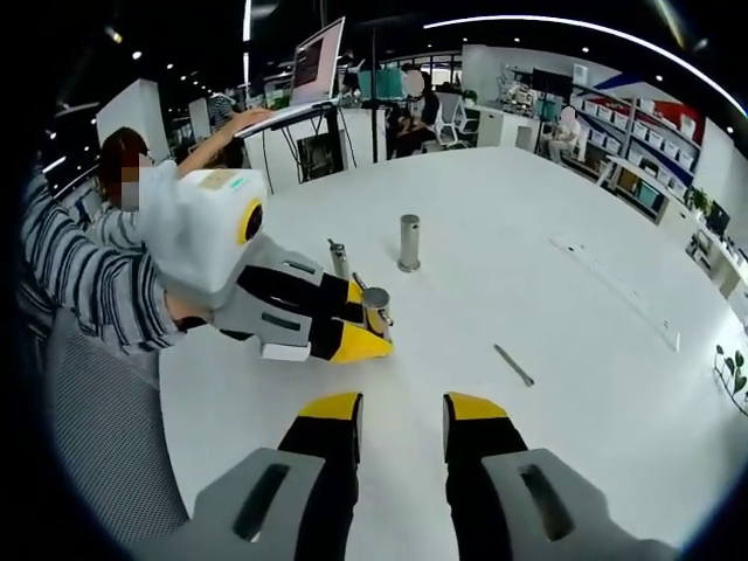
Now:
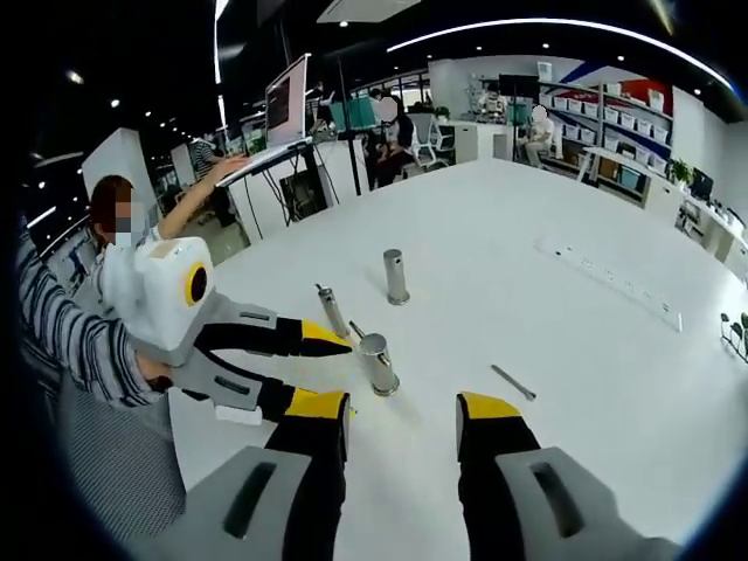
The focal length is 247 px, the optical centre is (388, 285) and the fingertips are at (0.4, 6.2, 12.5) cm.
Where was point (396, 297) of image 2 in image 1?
[407, 264]
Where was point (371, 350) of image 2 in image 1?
[372, 304]
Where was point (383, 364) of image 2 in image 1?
[383, 320]
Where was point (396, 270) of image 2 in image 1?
[411, 236]
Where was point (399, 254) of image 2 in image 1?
[416, 220]
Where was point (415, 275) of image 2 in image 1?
[428, 245]
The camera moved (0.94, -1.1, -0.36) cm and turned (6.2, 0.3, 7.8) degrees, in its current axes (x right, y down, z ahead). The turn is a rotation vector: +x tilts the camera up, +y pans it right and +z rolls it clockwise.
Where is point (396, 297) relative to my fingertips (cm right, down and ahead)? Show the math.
Same point in image 1: (407, 264)
Lens distortion: small
Corrected for the turn = (407, 264) rotated by (-6.2, -0.3, -7.8) degrees = (404, 288)
Disparity in y = 288 - 297 = -9 px, too small to triangulate
Estimated depth ≈ 29.0 cm
Right of the camera = (x - centre x) · depth / focal length = (396 - 388) · 29.0 / 247 = 0.9 cm
Down from the camera = (y - centre y) · depth / focal length = (297 - 285) · 29.0 / 247 = 1.4 cm
From the fingertips = (right, down, depth) - fingertips = (0.9, 1.4, 29.0) - (0.4, 6.2, 12.5) = (0.5, -4.8, 16.5) cm
Would closing now pinch that exact spot? no
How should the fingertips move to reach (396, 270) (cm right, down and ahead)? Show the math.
Same point in image 1: (411, 236)
Lens distortion: small
Corrected for the turn = (411, 236) rotated by (-6.2, -0.3, -7.8) degrees = (404, 261)
Disparity in y = 261 - 270 = -9 px, too small to triangulate
Estimated depth ≈ 26.5 cm
Right of the camera = (x - centre x) · depth / focal length = (396 - 388) · 26.5 / 247 = 0.9 cm
Down from the camera = (y - centre y) · depth / focal length = (270 - 285) · 26.5 / 247 = -1.6 cm
From the fingertips = (right, down, depth) - fingertips = (0.9, -1.6, 26.5) - (0.4, 6.2, 12.5) = (0.5, -7.8, 14.0) cm
Would closing now pinch that exact spot? no
